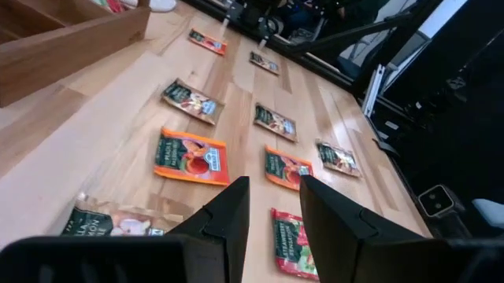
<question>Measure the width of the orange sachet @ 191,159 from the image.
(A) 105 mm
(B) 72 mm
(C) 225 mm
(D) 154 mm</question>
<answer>B</answer>
